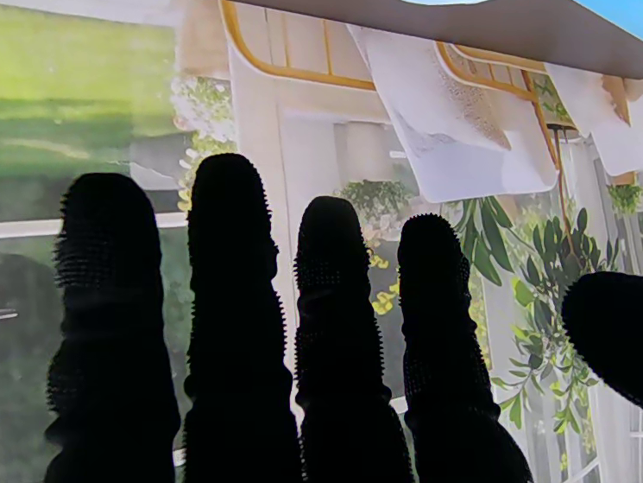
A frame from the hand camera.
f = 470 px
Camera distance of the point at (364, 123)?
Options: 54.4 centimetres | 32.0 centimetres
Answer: 54.4 centimetres
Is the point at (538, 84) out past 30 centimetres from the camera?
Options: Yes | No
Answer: Yes
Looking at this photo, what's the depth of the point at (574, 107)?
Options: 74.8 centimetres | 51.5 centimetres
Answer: 74.8 centimetres
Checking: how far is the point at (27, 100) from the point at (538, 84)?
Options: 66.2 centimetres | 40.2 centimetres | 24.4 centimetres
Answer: 66.2 centimetres
